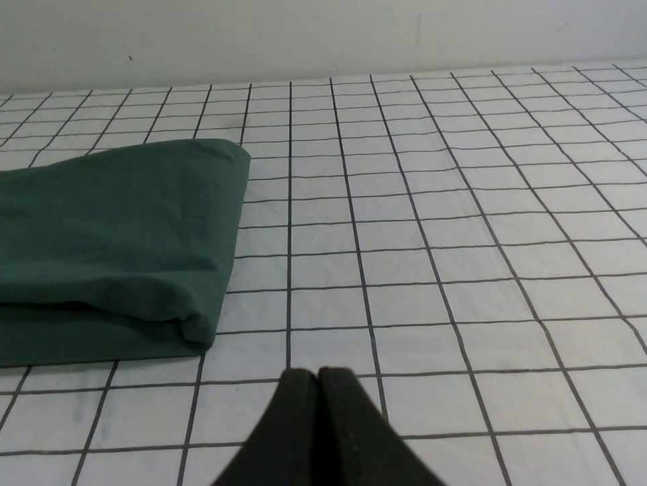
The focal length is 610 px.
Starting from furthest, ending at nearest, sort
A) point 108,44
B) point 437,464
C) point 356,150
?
point 108,44, point 356,150, point 437,464

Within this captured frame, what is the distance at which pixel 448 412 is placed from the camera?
0.307 m

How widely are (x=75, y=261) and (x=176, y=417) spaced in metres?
0.131

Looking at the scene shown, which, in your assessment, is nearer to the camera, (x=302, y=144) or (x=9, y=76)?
(x=302, y=144)

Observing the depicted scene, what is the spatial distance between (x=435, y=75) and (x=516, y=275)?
405mm

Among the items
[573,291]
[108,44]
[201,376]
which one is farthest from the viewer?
[108,44]

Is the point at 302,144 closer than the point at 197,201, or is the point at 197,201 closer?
the point at 197,201

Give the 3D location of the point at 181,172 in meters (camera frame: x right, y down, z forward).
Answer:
(-0.107, -0.053, 0.458)

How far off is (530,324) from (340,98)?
403mm

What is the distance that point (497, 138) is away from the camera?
585mm

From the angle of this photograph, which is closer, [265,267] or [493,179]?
[265,267]

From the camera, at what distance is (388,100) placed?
680 millimetres

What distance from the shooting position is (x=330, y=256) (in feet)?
1.391

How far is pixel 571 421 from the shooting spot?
301 mm

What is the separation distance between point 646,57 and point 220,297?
0.649 metres

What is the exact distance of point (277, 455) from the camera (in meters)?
0.082

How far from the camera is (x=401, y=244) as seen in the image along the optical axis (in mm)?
436

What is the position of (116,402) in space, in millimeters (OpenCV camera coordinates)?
(-108, 83, 315)

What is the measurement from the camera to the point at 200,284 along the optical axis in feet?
1.156

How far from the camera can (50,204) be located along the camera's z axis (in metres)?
0.429

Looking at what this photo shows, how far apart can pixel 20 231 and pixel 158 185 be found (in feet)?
0.321

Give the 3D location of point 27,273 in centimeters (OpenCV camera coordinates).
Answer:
(-17.3, 1.8, 35.2)

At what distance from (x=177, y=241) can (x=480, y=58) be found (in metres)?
0.509
